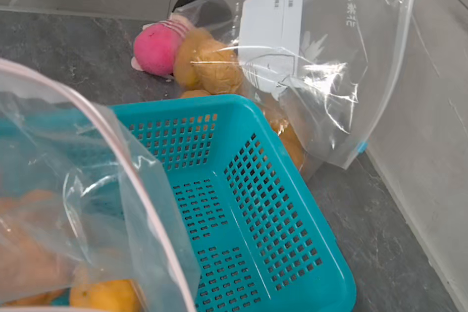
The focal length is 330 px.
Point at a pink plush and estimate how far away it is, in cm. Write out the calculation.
Location: (158, 43)
Opposite edges: (147, 71), (171, 15)
Apparent size = √((171 - 147)² + (71 - 15)²) = 61 px
Actual size ≈ 9.6 cm
Distance = focal length · actual size / apparent size = 330 · 9.6 / 61 = 51.9 cm
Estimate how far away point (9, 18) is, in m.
0.524
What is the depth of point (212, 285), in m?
0.387
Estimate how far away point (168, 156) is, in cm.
42.1
